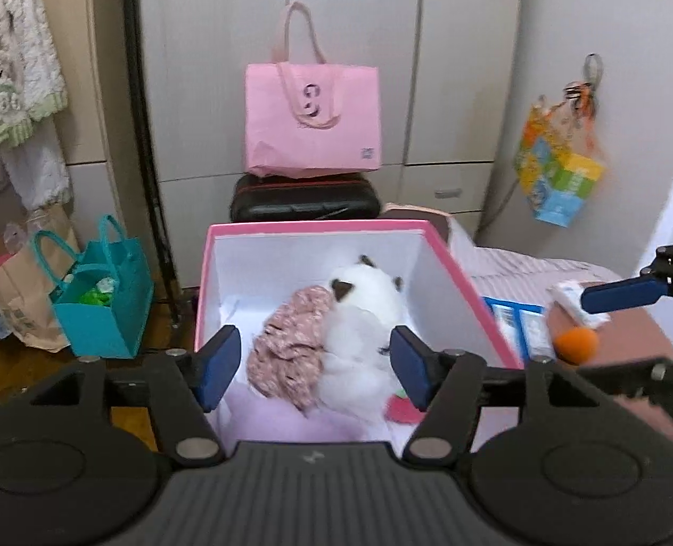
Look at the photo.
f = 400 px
the surface at [605, 59] depth estimate (centimetres): 68.7
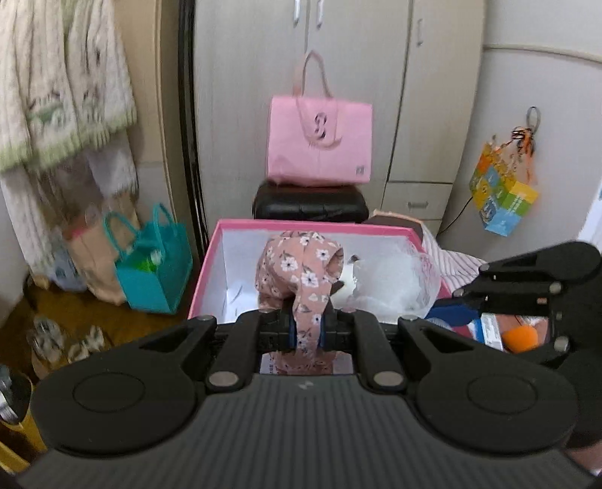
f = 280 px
the surface at [298, 168] depth estimate (centimetres): 81.7
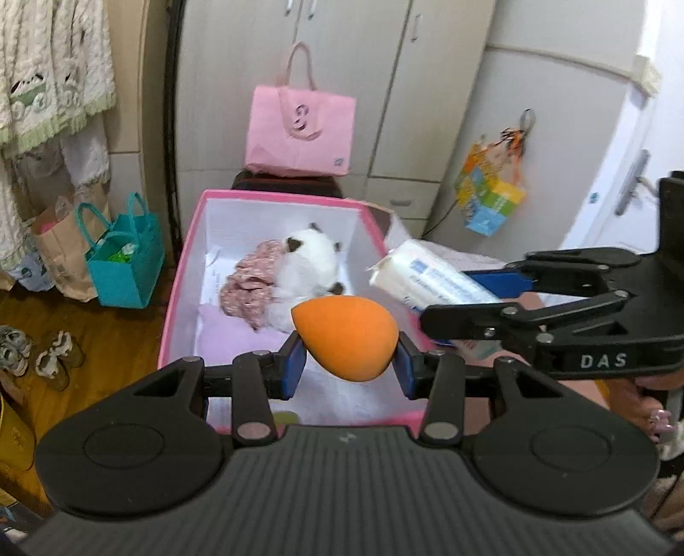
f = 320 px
the surface at [141, 391] depth estimate (centimetres): 7.1
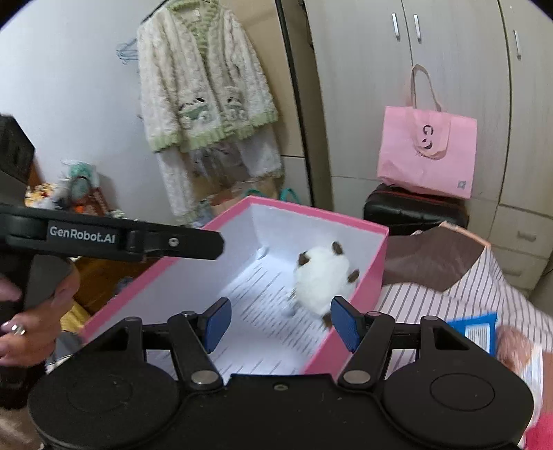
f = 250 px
the surface at [362, 251] depth estimate (centimetres): 28.6
